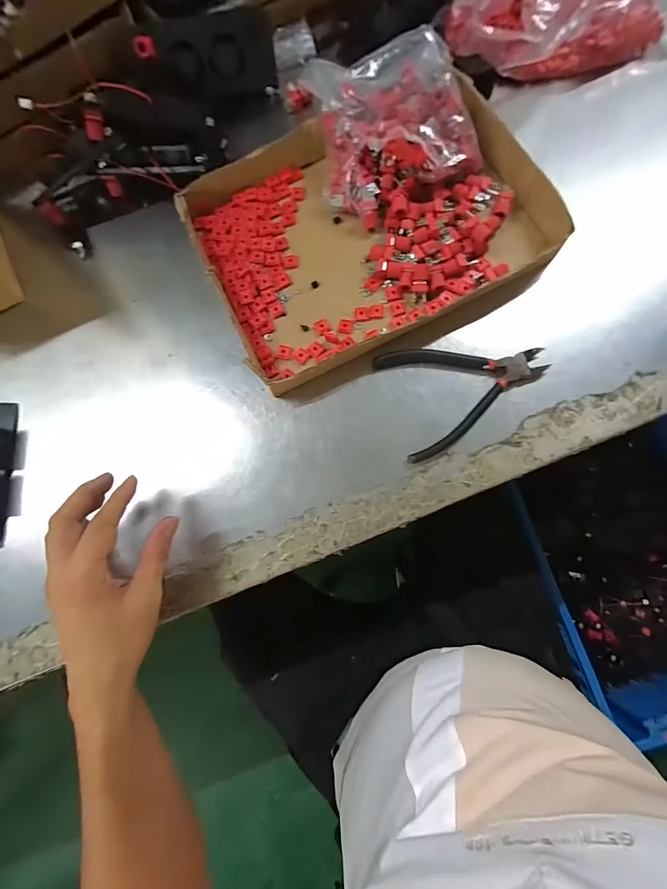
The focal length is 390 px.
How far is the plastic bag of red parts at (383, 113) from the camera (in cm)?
36.9
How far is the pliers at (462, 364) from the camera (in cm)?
35.5
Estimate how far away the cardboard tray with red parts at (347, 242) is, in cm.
37.9
